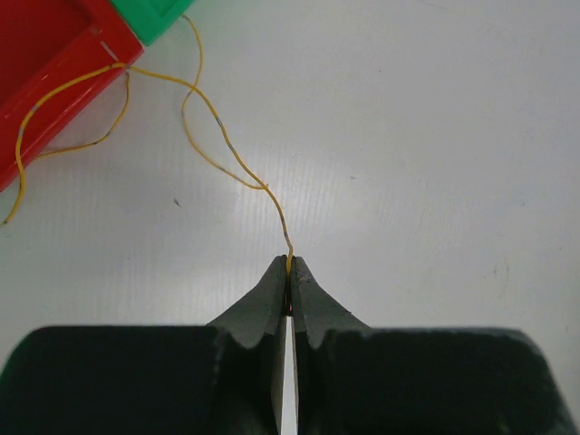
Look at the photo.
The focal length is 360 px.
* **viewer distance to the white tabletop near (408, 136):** 287 mm.
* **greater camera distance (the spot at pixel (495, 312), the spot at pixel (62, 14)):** The spot at pixel (495, 312).
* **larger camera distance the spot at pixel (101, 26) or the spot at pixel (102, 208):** The spot at pixel (102, 208).
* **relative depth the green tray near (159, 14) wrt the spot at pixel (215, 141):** -58 mm.
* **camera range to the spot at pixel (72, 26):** 197 mm.
